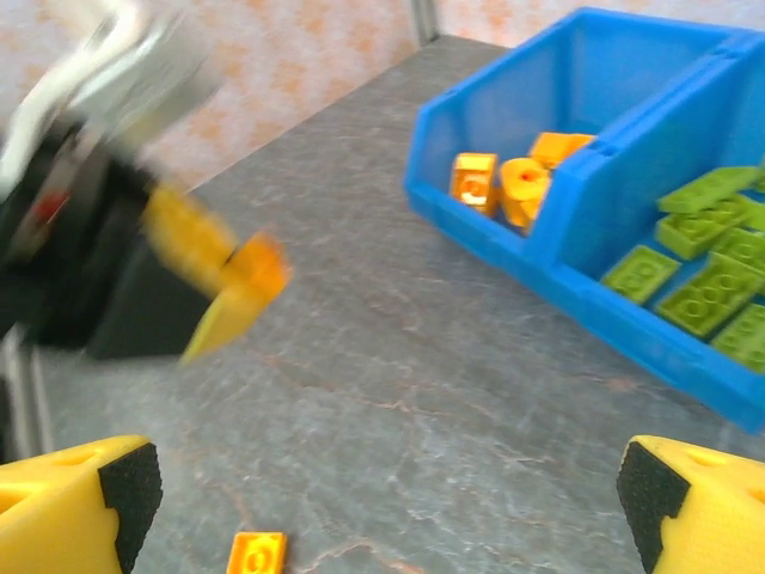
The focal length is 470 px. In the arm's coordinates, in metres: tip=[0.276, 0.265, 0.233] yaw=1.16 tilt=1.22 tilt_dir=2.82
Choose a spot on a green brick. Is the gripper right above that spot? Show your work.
Green brick: pixel (739, 341)
Where the gripper would land: below the picture
Gap right in the picture ≈ 0.179 m
Gap up in the picture ≈ 0.134 m
Picture right, in the arm's axes = (cos(yaw), sin(yaw)) = (cos(1.16), sin(1.16)) = (0.399, 0.917)
Picture up, in the arm's axes = (-sin(yaw), cos(yaw)) = (-0.917, 0.399)
Move = gap right × picture right + gap up × picture up = 0.179 × (0.399, 0.917) + 0.134 × (-0.917, 0.399) = (-0.051, 0.218) m
Target = tip + move = (0.276, 0.265) + (-0.051, 0.218) = (0.225, 0.483) m
Distance to move = √((-0.051)² + 0.218²) = 0.224 m
Lined up (within 0.02 m)? 0.224 ≥ 0.02, so no
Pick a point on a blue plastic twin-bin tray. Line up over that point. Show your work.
Blue plastic twin-bin tray: pixel (667, 92)
Where the gripper would land: below the picture
Gap right in the picture ≈ 0.175 m
Gap up in the picture ≈ 0.275 m
Picture right, in the arm's axes = (cos(yaw), sin(yaw)) = (cos(1.16), sin(1.16)) = (0.399, 0.917)
Picture up, in the arm's axes = (-sin(yaw), cos(yaw)) = (-0.917, 0.399)
Move = gap right × picture right + gap up × picture up = 0.175 × (0.399, 0.917) + 0.275 × (-0.917, 0.399) = (-0.182, 0.270) m
Target = tip + move = (0.276, 0.265) + (-0.182, 0.270) = (0.094, 0.535) m
Distance to move = √((-0.182)² + 0.270²) = 0.326 m
Already lined up (within 0.02 m)? 0.326 ≥ 0.02, so no
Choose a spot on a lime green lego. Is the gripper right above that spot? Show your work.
Lime green lego: pixel (638, 275)
Where the gripper would land: below the picture
Gap right in the picture ≈ 0.143 m
Gap up in the picture ≈ 0.201 m
Picture right, in the arm's axes = (cos(yaw), sin(yaw)) = (cos(1.16), sin(1.16)) = (0.399, 0.917)
Picture up, in the arm's axes = (-sin(yaw), cos(yaw)) = (-0.917, 0.399)
Move = gap right × picture right + gap up × picture up = 0.143 × (0.399, 0.917) + 0.201 × (-0.917, 0.399) = (-0.127, 0.211) m
Target = tip + move = (0.276, 0.265) + (-0.127, 0.211) = (0.149, 0.476) m
Distance to move = √((-0.127)² + 0.211²) = 0.246 m
Lined up (within 0.02 m)? 0.246 ≥ 0.02, so no
